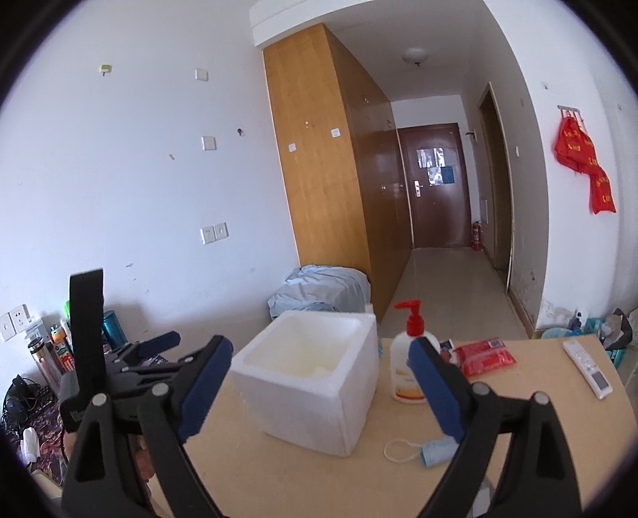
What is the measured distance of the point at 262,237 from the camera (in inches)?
63.17

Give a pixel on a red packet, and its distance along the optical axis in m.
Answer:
[485,355], 0.380 m

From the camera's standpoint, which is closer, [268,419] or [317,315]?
[268,419]

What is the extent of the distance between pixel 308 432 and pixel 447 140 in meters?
4.154

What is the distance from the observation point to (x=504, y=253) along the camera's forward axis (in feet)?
7.586

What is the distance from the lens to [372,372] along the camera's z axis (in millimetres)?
368

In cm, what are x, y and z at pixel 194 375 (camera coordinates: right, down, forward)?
(-4.7, 3.9, 7.8)

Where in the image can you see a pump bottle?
(401,370)

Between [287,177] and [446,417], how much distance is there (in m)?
1.902

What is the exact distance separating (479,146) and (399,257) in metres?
1.994

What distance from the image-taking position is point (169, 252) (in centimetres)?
101.2

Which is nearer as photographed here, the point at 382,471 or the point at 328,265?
the point at 382,471

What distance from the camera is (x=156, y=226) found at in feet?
3.091

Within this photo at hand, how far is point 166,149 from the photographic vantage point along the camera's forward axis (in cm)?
93.6

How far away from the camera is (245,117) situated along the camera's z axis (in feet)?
4.570

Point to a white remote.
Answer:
(586,369)

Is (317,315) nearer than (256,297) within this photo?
Yes

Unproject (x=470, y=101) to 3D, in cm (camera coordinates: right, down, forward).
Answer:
(202.7, -229.0, 221.1)

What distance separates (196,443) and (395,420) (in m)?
0.363

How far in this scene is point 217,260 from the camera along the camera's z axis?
1279 millimetres

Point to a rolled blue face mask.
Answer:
[435,450]
